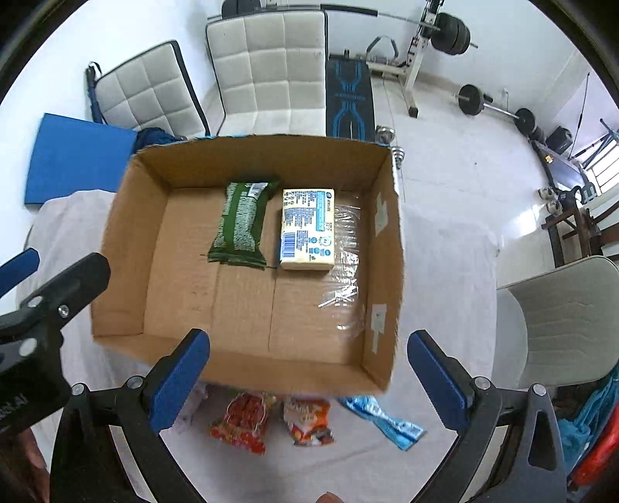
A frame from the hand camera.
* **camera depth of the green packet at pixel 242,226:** 10 in
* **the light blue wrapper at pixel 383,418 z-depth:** 9 in
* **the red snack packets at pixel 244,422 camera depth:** 9 in
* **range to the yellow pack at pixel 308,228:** 9 in
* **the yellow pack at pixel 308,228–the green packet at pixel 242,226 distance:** 3 in
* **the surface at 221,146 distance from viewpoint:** 9 in
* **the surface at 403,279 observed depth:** 7 in
